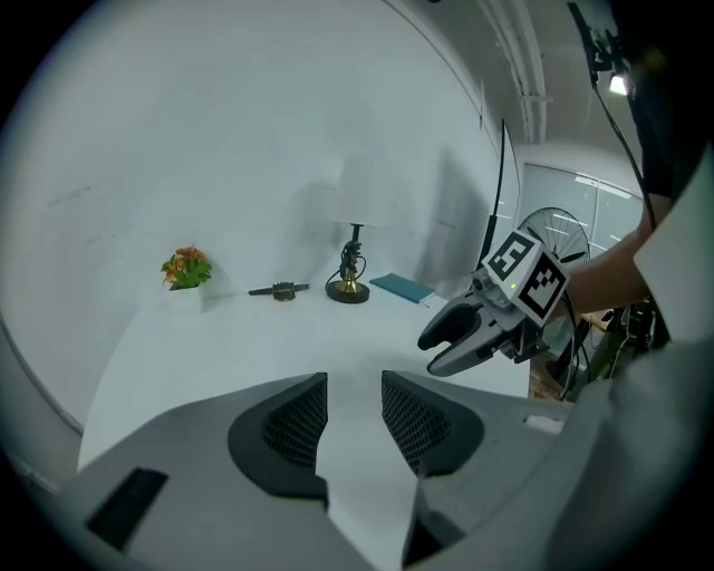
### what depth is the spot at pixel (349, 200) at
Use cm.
37.6

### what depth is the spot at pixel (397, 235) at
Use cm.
73.0

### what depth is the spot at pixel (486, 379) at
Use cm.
26.2

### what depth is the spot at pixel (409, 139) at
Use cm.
58.0

